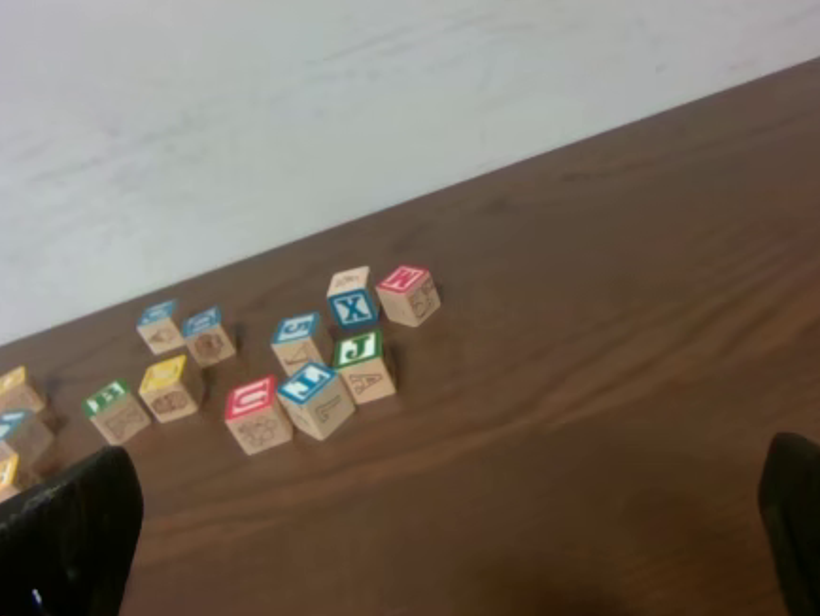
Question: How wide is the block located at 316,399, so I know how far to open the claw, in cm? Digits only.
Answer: 3.8

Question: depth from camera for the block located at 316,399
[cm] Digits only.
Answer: 35.4

